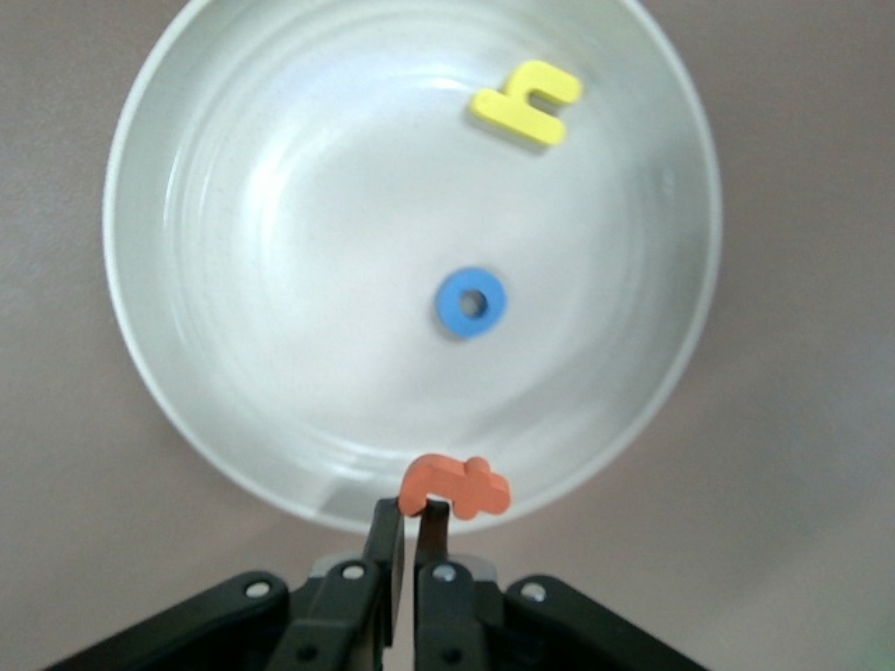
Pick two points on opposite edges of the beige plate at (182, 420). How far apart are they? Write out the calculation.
True size ~ 19.9 cm
Edges: (105, 266), (718, 266)
Apparent size = 718 - 105 = 613 px
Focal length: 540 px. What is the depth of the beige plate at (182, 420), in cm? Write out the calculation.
Depth = focal length * true size / apparent size = 540 * 19.9 / 613 = 17.5 cm
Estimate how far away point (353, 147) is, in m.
0.179
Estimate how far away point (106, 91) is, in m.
0.165
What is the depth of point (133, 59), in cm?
16.4
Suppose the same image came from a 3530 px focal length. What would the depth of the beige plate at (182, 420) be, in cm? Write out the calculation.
Depth = focal length * true size / apparent size = 3530 * 19.9 / 613 = 114.6 cm
